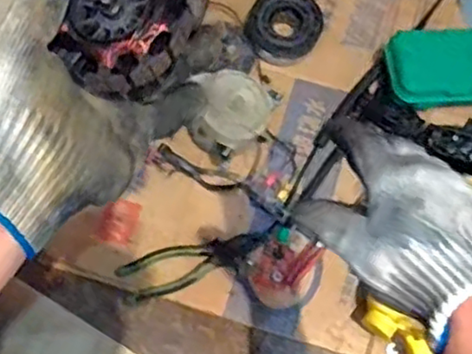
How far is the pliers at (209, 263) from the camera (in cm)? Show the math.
Edge pixels: (124, 276), (256, 233)
Physical span across the view ≈ 18.3 cm
Span in the image = √((256 - 124)² + (276 - 233)²) = 139 px
Focal length ≈ 650 px
Distance from the camera = focal length · physical span / span in the image = 650 · 18.3 / 139 = 85.6 cm
